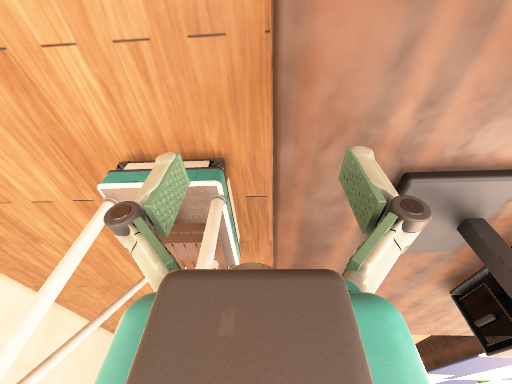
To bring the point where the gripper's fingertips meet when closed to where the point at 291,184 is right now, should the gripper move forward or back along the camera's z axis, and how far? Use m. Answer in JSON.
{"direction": "forward", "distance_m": 0.092}

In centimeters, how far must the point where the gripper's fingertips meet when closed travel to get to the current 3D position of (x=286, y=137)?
6.7

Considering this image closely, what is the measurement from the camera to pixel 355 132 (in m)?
0.185

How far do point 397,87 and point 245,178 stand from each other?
1095mm

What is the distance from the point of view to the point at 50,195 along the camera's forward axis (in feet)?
4.515

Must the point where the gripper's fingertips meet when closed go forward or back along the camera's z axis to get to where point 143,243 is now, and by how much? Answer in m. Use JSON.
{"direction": "back", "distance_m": 0.052}

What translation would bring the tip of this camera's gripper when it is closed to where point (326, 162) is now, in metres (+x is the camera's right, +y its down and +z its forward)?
(0.063, -0.011, 0.072)

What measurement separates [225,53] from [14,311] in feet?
10.830

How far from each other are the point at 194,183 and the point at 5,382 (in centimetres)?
318.6

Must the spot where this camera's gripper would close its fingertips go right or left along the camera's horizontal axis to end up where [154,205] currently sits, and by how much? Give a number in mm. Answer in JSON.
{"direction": "left", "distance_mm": 51}

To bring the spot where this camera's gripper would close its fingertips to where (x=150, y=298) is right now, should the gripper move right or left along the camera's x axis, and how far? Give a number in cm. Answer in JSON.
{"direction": "left", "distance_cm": 3.1}

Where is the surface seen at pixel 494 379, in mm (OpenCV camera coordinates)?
(1209, 950, 1105)

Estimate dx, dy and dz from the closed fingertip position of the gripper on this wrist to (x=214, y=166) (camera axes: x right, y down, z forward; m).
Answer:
(-0.213, -0.112, 0.965)

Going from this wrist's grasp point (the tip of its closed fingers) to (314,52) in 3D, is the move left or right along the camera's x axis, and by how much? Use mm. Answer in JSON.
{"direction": "right", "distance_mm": 35}

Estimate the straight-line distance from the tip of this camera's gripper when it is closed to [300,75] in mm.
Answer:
75

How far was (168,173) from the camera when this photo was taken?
0.115 meters

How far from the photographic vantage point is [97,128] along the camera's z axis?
104.7 cm

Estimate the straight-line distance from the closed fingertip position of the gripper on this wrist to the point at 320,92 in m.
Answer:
0.078

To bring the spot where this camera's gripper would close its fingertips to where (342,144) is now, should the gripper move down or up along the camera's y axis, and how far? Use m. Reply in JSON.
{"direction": "up", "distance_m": 0.026}

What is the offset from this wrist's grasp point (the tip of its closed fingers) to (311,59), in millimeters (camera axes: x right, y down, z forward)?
(34, -74, 13)
